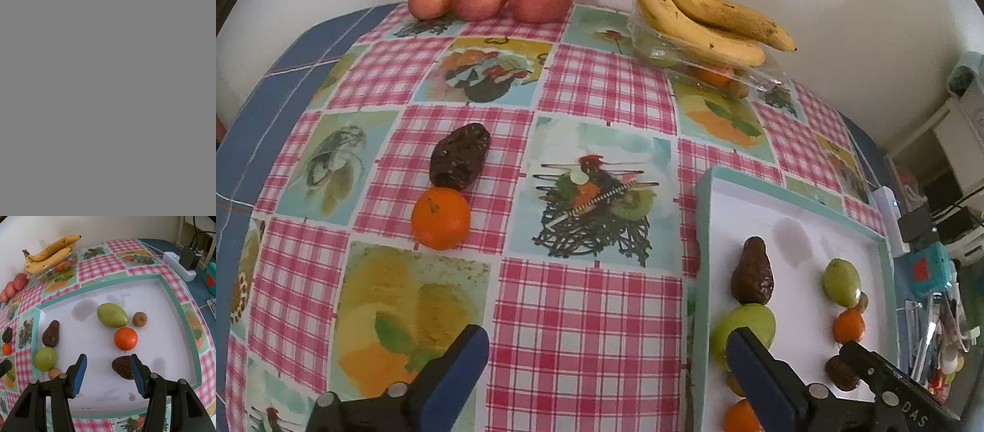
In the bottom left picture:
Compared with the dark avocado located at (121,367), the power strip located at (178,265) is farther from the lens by 0.07 m.
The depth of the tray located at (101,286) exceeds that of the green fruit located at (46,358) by 0.06 m.
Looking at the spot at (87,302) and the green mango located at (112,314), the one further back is the spot at (87,302).
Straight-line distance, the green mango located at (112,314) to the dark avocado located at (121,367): 0.08 m.
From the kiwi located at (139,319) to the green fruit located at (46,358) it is 0.17 m.
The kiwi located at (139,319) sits 0.16 m from the camera.
